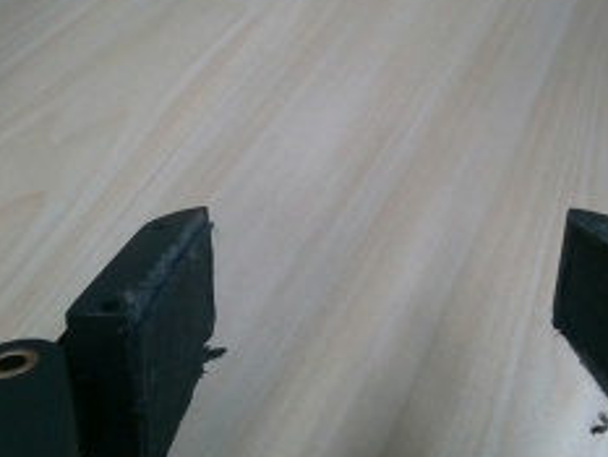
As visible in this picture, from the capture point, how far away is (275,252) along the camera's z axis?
0.573ft

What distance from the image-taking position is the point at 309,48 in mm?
226

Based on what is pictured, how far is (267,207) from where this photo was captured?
18.4cm

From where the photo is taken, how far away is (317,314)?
16.3 centimetres

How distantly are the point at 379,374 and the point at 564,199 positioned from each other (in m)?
0.09

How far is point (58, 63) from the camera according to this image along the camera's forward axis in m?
0.22

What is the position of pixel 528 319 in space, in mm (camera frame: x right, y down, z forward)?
(64, 26, 159)

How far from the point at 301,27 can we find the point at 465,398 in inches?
6.29

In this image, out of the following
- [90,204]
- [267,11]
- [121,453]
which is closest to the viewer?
[121,453]

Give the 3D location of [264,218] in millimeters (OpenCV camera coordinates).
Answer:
(-12, -3, 181)

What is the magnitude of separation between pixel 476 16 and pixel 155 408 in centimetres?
21.5

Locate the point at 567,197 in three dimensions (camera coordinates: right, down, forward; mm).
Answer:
(87, -10, 182)

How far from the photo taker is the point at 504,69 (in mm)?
216

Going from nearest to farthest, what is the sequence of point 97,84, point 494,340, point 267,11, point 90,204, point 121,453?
1. point 121,453
2. point 494,340
3. point 90,204
4. point 97,84
5. point 267,11

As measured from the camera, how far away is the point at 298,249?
0.17 metres

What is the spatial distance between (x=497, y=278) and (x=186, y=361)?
10.9 centimetres

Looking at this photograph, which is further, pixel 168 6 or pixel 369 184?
pixel 168 6

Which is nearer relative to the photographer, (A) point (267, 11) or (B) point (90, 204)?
(B) point (90, 204)

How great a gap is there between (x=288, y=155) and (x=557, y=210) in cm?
9.1

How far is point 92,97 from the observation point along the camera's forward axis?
0.21m

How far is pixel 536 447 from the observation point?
0.14 m

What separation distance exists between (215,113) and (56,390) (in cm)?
15.5

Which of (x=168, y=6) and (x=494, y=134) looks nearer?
(x=494, y=134)
